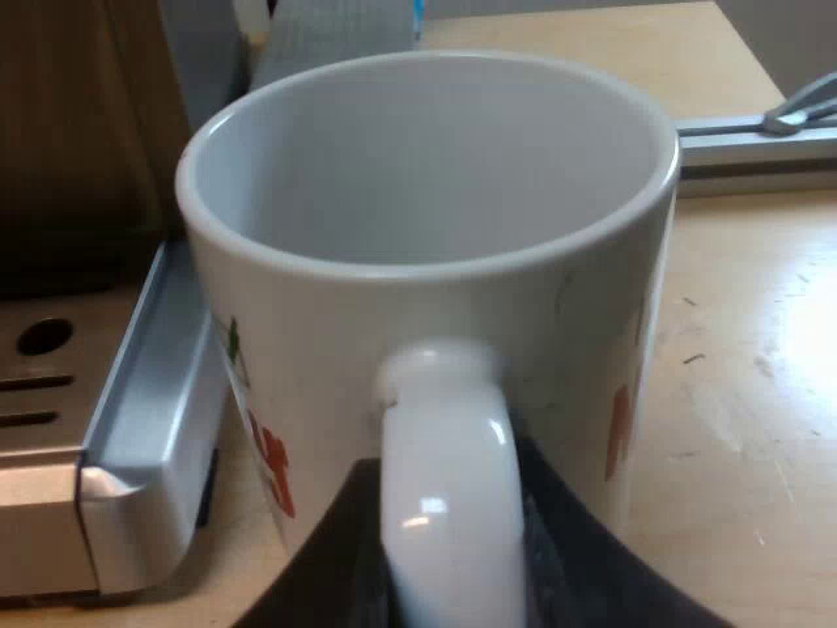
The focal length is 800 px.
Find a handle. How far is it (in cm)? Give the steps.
Location: (451, 509)
Edge pixels: (382, 486), (518, 482)
Size in the image = √((518 − 382)² + (486 − 482)²) = 136 px
Physical size ≈ 1.6 cm
Depth = focal length × physical size ÷ size in the image = 800 × 1.6 ÷ 136 = 9.4 cm
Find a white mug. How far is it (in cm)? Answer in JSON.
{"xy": [428, 232], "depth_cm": 17.6}
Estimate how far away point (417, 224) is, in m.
0.175
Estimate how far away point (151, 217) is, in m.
0.321
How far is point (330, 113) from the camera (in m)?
0.158
